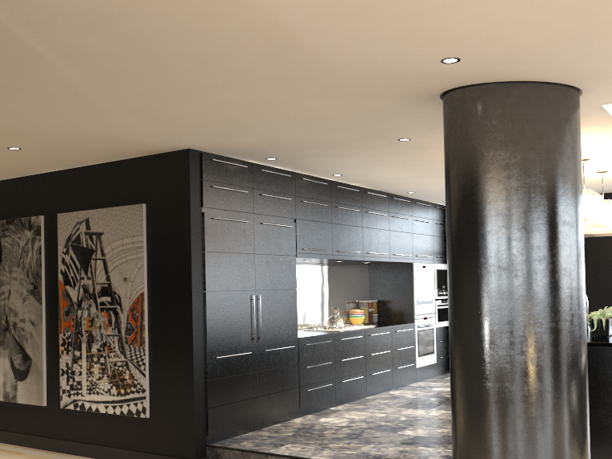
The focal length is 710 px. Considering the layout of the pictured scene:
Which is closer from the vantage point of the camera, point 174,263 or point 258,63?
point 258,63

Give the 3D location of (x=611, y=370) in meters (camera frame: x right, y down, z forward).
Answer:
(2.32, 1.08, 5.37)

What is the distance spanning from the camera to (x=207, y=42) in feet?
11.4

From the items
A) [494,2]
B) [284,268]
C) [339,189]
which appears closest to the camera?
[494,2]

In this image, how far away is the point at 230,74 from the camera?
4.00 meters

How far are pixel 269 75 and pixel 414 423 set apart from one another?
4.00m

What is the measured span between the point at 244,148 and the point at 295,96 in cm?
167

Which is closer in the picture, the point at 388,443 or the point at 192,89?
the point at 192,89

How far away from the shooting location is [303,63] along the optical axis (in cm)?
384

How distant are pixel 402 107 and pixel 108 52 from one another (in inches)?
80.7

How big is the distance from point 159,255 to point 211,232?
19.4 inches

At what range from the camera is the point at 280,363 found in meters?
6.88

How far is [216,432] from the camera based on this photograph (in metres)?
6.01

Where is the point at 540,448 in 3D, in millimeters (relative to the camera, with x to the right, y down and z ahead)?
(1378, 1292, 4123)

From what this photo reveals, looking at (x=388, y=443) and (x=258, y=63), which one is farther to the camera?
(x=388, y=443)

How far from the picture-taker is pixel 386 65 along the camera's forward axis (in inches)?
154

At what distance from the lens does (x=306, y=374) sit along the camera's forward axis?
23.8ft

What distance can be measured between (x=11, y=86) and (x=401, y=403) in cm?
538

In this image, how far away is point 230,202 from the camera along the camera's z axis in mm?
6389

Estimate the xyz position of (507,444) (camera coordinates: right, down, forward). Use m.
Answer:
(1.18, 1.27, 4.12)

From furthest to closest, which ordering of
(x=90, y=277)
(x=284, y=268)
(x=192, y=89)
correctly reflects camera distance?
(x=284, y=268) > (x=90, y=277) > (x=192, y=89)

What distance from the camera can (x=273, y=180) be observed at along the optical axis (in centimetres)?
698

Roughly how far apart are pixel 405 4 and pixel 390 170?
173 inches
